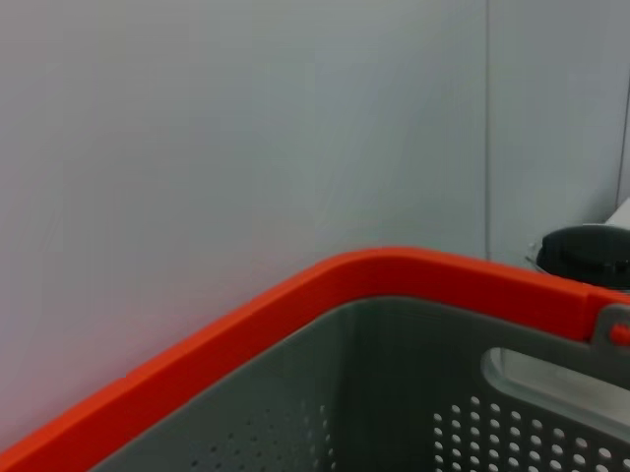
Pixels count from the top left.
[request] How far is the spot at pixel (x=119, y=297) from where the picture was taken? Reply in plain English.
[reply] It's roughly 0.235 m from the lens.
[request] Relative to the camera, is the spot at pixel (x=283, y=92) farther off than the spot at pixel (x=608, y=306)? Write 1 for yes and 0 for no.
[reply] 1
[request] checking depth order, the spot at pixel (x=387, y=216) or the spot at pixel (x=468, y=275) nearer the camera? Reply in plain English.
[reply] The nearer one is the spot at pixel (x=468, y=275).
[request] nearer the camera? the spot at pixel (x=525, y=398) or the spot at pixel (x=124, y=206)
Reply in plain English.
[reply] The spot at pixel (x=124, y=206) sits closer.
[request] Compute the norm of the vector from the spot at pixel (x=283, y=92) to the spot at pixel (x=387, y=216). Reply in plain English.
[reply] It's about 0.115 m.
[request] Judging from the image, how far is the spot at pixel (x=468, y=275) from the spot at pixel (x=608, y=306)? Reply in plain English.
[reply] Best guess: 0.057 m.
